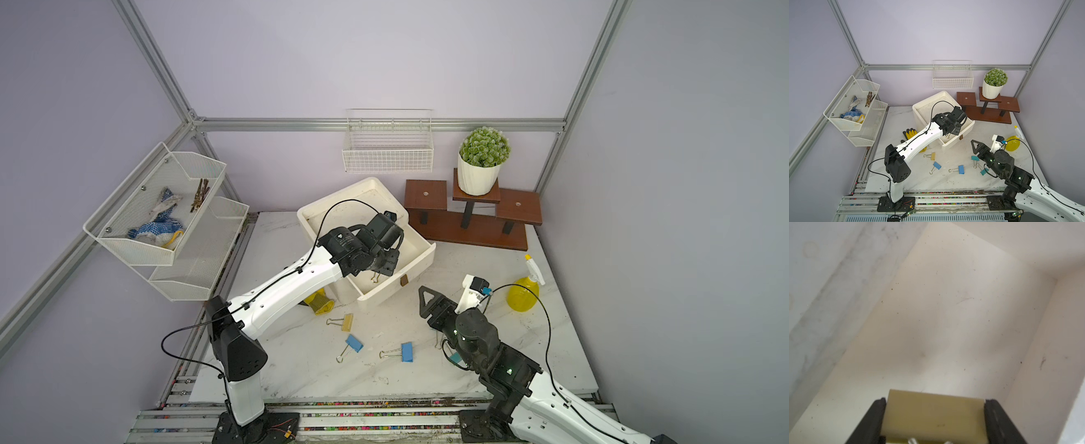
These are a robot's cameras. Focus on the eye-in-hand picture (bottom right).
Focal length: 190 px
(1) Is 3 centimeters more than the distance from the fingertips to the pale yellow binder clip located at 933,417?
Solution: Yes
